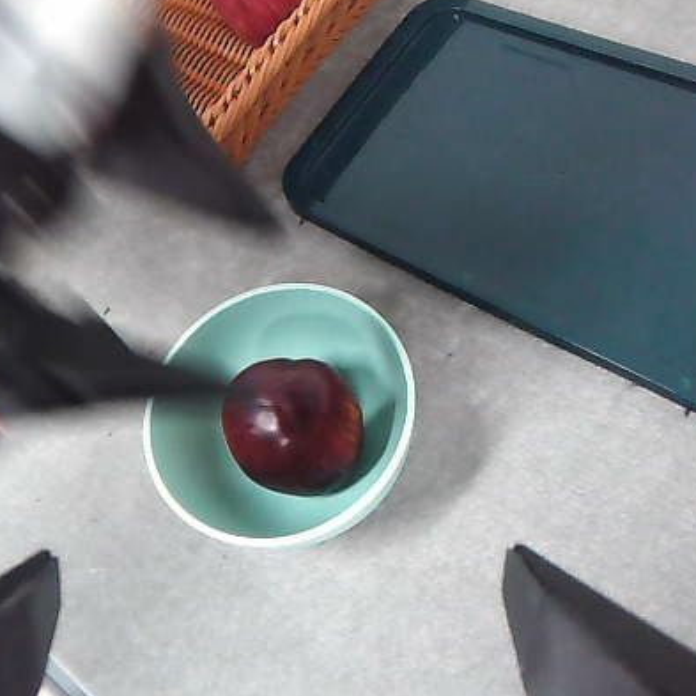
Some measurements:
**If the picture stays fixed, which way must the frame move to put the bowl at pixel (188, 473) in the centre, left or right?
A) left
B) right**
A) left

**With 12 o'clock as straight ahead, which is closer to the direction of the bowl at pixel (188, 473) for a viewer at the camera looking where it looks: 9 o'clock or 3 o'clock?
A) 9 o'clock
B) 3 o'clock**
A) 9 o'clock

